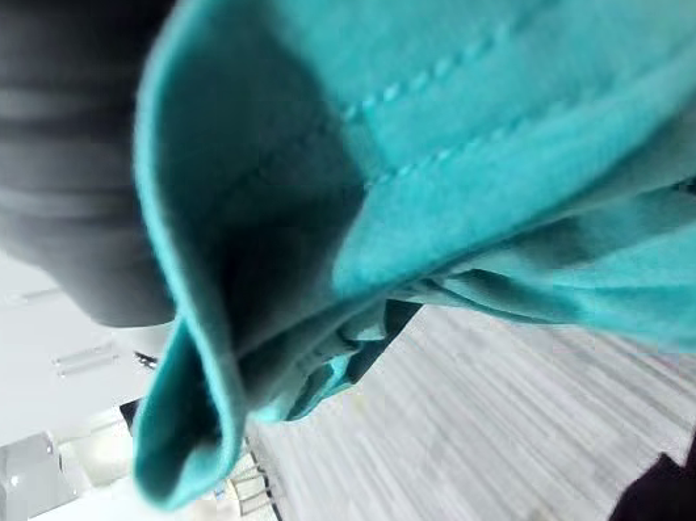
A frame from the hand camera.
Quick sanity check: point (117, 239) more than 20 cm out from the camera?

Nope

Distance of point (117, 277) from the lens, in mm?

About 78 mm

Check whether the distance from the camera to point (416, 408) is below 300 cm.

Yep

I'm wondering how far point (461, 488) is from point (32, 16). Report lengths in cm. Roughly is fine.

About 145 cm

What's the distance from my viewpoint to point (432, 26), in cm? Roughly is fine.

About 4 cm

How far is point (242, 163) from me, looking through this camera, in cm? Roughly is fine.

About 5 cm

